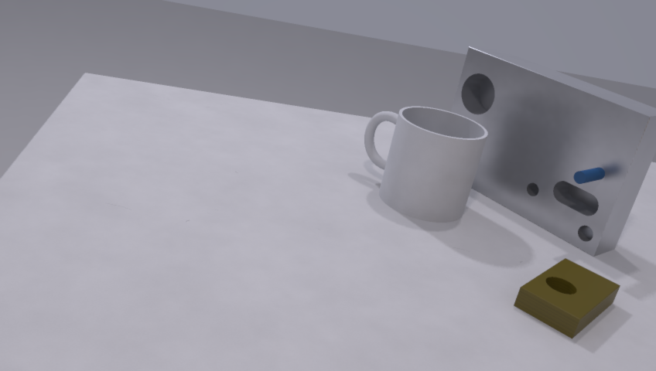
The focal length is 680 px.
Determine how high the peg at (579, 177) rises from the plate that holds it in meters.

0.03

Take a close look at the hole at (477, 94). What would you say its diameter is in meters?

0.04

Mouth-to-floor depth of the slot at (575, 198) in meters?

0.03

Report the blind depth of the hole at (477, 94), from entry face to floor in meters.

0.03

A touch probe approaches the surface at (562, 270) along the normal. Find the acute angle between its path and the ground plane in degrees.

90

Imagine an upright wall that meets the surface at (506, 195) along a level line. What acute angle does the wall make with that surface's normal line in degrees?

90

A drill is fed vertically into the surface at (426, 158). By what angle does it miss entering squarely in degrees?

90

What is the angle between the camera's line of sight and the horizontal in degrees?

23

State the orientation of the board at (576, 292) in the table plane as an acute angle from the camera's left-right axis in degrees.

48

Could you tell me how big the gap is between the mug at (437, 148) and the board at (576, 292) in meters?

0.11

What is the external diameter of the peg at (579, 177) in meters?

0.01

